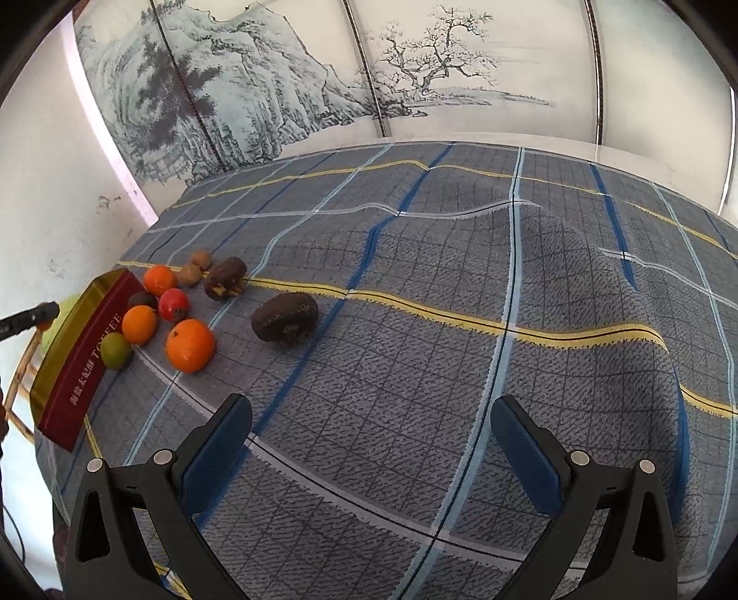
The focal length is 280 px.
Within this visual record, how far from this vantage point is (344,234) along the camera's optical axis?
239mm

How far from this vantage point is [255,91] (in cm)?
50.6

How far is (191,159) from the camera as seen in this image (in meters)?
0.678

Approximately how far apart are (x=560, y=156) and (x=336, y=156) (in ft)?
1.156

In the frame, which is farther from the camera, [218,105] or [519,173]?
[218,105]

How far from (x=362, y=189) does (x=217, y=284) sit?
0.189m

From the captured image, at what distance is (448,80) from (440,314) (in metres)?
0.554

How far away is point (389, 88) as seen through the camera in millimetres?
475

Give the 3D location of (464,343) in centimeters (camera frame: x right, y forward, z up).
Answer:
(5.0, 14.4, -1.6)

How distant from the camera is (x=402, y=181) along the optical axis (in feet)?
0.955

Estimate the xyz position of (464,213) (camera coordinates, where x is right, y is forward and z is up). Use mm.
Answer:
(80, 220, 83)

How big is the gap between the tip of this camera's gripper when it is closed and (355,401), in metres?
0.014

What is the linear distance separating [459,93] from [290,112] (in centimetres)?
40.0

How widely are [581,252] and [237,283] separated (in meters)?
0.249

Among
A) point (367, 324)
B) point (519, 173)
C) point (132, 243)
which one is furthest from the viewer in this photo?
point (132, 243)

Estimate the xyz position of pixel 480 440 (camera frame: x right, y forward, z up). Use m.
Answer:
(0.049, 0.110, -0.056)

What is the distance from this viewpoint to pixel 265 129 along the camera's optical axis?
1.953ft

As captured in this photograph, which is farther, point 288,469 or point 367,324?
point 367,324

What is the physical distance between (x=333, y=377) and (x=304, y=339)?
0.117 feet

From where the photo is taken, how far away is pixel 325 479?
113mm

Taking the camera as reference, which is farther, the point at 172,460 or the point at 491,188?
the point at 491,188

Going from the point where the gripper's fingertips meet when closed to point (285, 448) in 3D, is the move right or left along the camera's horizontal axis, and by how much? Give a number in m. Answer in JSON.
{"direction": "left", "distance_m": 0.044}

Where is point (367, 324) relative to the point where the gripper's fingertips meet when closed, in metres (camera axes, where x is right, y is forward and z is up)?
(-0.002, 0.040, 0.030)

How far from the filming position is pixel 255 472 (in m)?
0.120

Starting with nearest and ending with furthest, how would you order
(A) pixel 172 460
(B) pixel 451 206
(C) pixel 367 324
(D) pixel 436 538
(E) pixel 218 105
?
(A) pixel 172 460 < (D) pixel 436 538 < (C) pixel 367 324 < (B) pixel 451 206 < (E) pixel 218 105

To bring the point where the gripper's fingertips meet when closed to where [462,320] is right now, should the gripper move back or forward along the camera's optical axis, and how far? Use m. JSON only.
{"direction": "forward", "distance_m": 0.025}

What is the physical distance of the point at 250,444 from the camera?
131mm
